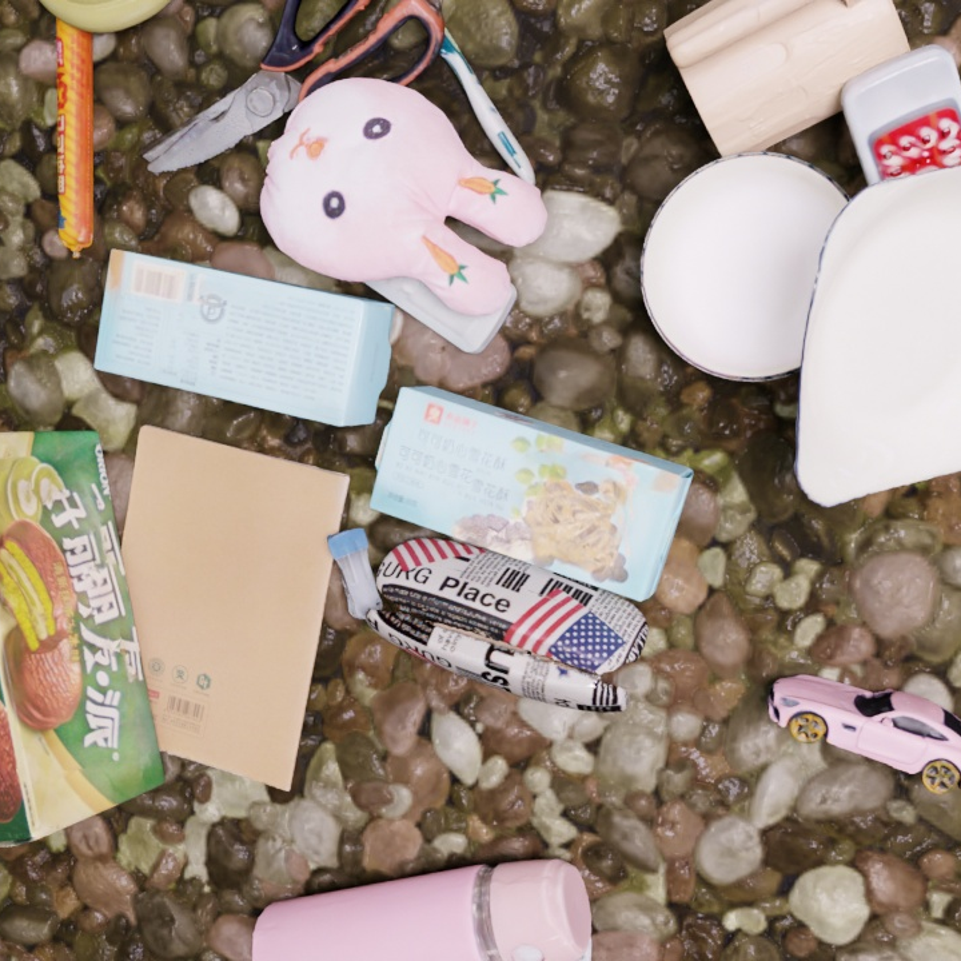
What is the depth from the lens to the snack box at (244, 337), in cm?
73.9
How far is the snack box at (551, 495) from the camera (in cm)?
70.2
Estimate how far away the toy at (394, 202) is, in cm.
69.0
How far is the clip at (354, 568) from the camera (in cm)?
75.0
